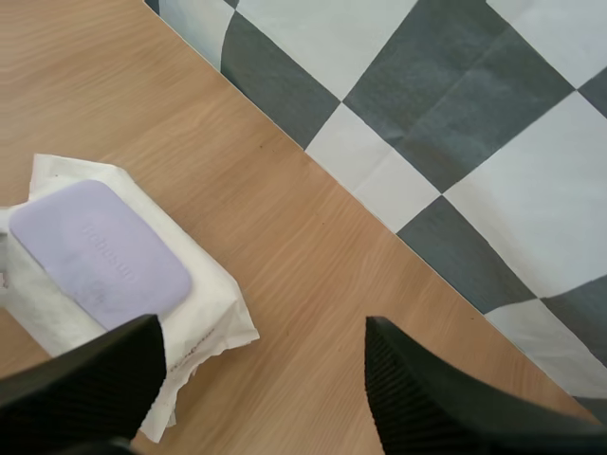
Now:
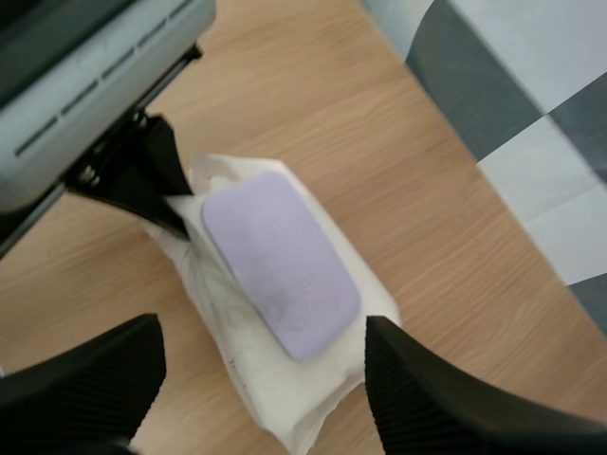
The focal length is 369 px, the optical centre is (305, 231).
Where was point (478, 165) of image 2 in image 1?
[305, 152]
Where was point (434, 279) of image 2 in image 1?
[289, 254]
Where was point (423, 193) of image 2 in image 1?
[263, 185]
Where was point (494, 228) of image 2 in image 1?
[330, 201]
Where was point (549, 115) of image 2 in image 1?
[343, 102]
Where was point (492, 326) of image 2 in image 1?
[344, 280]
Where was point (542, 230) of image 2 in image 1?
[366, 194]
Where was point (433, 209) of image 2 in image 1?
[275, 197]
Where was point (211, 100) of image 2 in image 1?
[30, 137]
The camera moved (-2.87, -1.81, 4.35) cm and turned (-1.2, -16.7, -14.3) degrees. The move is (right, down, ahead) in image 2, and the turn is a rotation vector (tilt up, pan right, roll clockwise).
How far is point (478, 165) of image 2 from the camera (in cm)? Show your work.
Same point in image 1: (305, 152)
Lens distortion: small
With the camera's turn undone = (305, 152) rotated by (1.2, 16.7, 14.3) degrees = (437, 156)
Parallax in x = 437 - 478 = -41 px
Pixels from centre = 437 - 305 = 132 px
Depth = (focal length * move right - pixels from centre * move ahead) / parallax = (369 * (-2.87) - 132 * 4.35) / (-41) = (-1059.03 - 574.2) / (-41) = -1633.23 / (-41) = 39.8 cm
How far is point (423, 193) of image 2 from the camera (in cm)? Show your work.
Same point in image 1: (263, 185)
Lens distortion: small
With the camera's turn undone = (263, 185) rotated by (1.2, 16.7, 14.3) degrees = (384, 181)
Parallax in x = 384 - 423 = -39 px
Pixels from centre = 384 - 305 = 79 px
Depth = (focal length * move right - pixels from centre * move ahead) / parallax = (369 * (-2.87) - 79 * 4.35) / (-39) = (-1059.03 - 343.65) / (-39) = -1402.68 / (-39) = 36.0 cm
